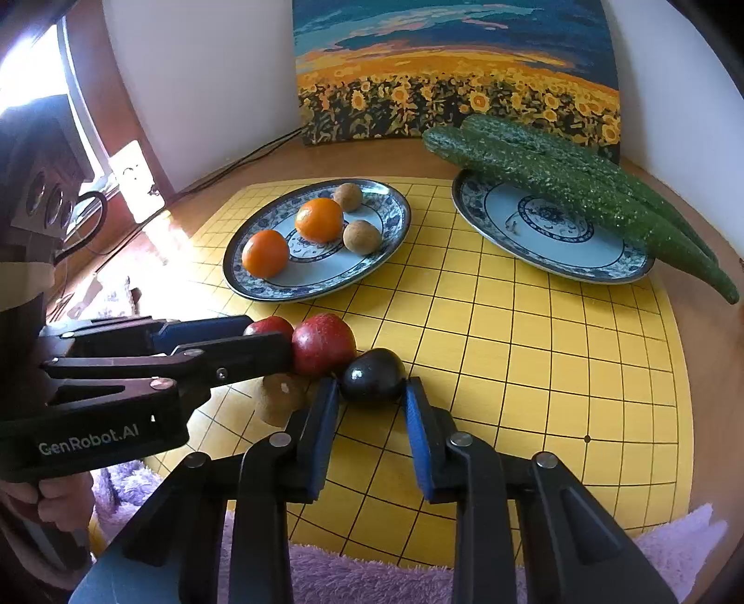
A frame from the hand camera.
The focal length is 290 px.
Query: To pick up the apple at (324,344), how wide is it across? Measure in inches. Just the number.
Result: 1
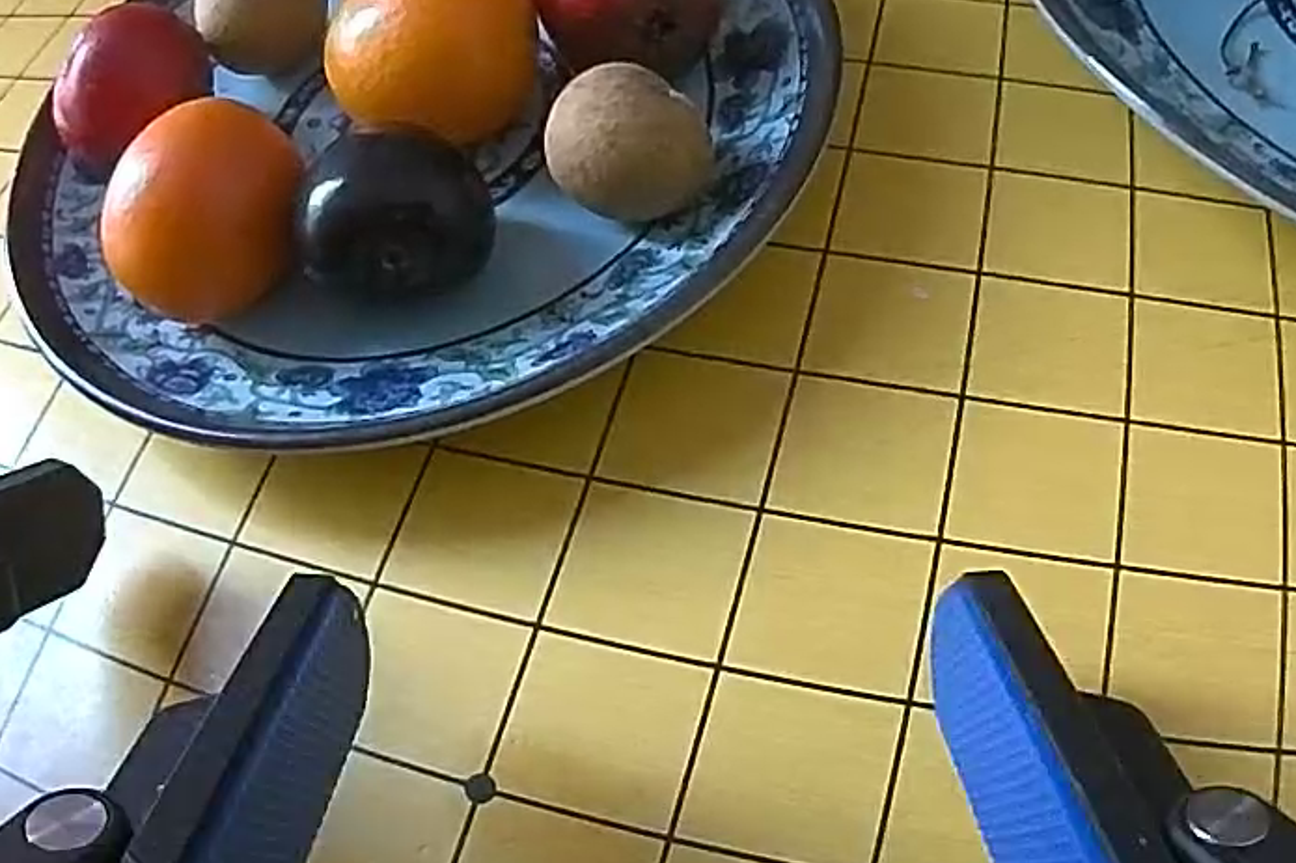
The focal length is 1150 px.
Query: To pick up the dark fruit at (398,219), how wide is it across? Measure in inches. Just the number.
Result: 1
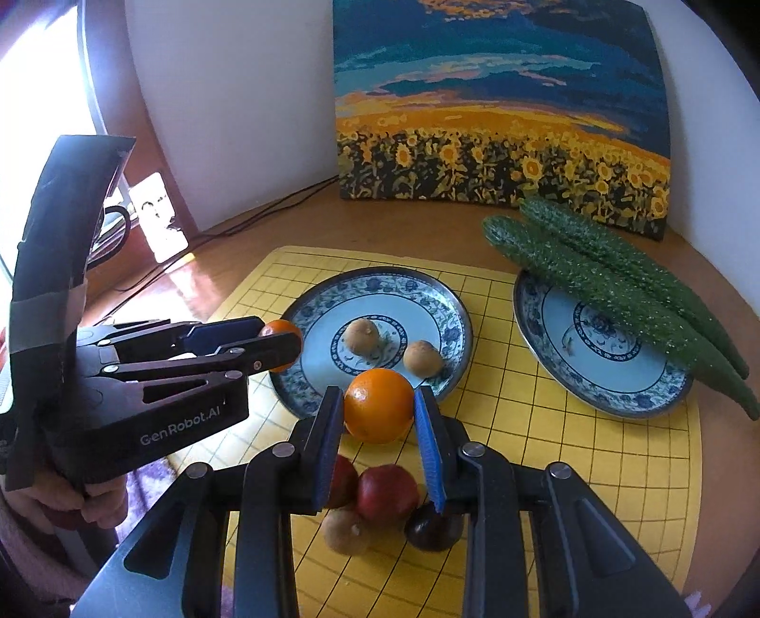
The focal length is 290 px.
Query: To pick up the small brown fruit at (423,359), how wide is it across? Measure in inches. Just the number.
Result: 1
